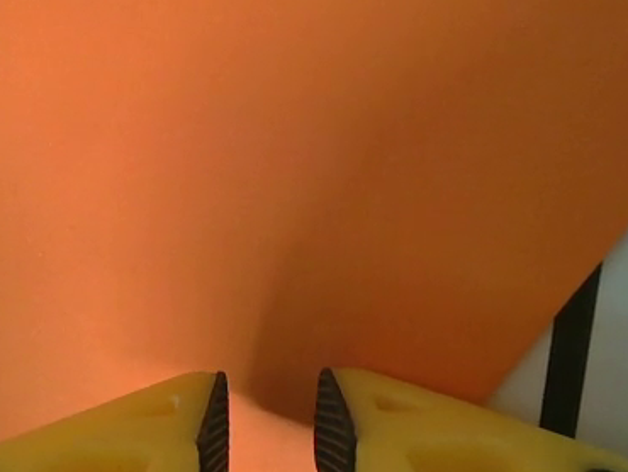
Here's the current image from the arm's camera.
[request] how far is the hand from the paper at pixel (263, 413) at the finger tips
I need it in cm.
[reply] Estimated at 0.8 cm.
